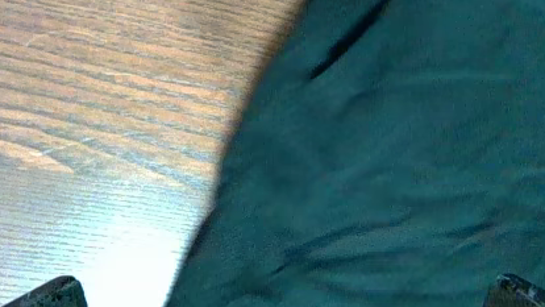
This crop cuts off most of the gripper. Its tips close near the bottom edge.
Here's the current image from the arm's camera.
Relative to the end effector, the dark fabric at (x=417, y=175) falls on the right.
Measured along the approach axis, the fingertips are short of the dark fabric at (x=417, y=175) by 0.215 meters.
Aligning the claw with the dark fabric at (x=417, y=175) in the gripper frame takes 0.099 meters to the right and 0.091 meters down.
